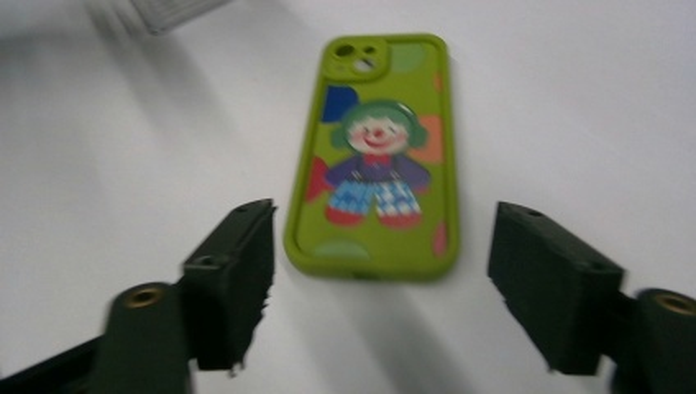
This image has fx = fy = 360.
### How much jaw opening does the lime-green clown-printed phone case @ (373, 227) require (centimetres)? Tell me briefly.
roughly 7.4 cm

### what is distance of the lime-green clown-printed phone case @ (373, 227) to the camera
Measure in centimetres. Tell me briefly.
Roughly 15.4 cm from the viewpoint.

